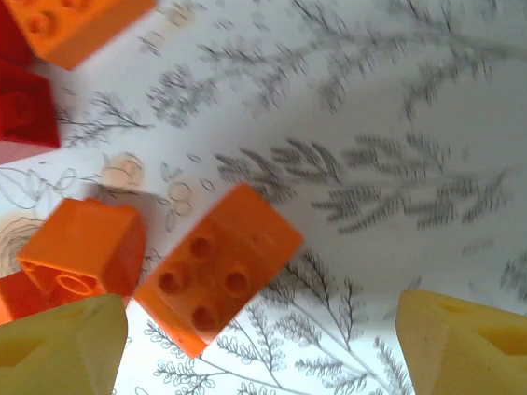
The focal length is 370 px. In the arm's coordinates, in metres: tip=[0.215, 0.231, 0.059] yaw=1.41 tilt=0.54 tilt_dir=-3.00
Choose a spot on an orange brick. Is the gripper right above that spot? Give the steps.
Orange brick: pixel (217, 269)
Spot straight below the gripper: (276, 283)
Gap right in the image ≈ -0.020 m
Gap up in the image ≈ 0.005 m
Image right, in the arm's axes = (cos(yaw), sin(yaw)) = (cos(1.41), sin(1.41)) = (0.160, 0.987)
Image up, in the arm's axes = (-sin(yaw), cos(yaw)) = (-0.987, 0.160)
Move = gap right × image right + gap up × image up = -0.020 × (0.160, 0.987) + 0.005 × (-0.987, 0.160) = (-0.008, -0.019) m
Goal = tip + move = (0.215, 0.231) + (-0.008, -0.019) = (0.207, 0.212) m
Length of the move = √((-0.008)² + (-0.019)²) = 0.021 m
Lined up (within 0.02 m)? 0.021 ≥ 0.02, so no
